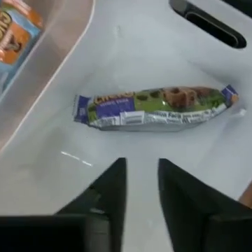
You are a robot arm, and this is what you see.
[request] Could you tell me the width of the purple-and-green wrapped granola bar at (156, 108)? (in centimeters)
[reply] 3.5 centimeters
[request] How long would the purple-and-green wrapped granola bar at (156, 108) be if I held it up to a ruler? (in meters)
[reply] 0.129 meters
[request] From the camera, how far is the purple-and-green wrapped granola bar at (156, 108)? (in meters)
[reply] 0.181 meters
